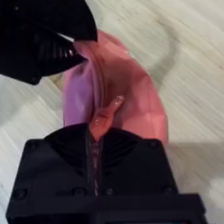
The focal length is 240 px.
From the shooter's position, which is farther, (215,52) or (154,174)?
(215,52)

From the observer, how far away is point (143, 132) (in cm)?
22.9

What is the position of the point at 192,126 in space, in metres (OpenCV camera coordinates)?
(0.086, 0.015, 0.266)

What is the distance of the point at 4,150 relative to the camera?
300 millimetres

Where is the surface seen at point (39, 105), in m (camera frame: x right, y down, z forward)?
(-0.095, -0.009, 0.302)

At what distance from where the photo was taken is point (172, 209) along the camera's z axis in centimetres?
10.4

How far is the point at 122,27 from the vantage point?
0.985 feet

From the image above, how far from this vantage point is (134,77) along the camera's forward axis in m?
0.222

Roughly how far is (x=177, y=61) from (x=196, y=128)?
8.0cm

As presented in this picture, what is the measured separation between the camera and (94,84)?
205 mm

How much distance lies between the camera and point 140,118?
227 millimetres

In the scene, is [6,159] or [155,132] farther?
[6,159]

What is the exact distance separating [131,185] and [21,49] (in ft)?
0.413

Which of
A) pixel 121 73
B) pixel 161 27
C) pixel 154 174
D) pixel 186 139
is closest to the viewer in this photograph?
pixel 154 174

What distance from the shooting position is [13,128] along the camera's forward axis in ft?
0.994

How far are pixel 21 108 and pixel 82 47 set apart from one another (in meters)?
0.144

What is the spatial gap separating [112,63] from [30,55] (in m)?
0.072

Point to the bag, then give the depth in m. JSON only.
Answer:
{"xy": [112, 92], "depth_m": 0.211}
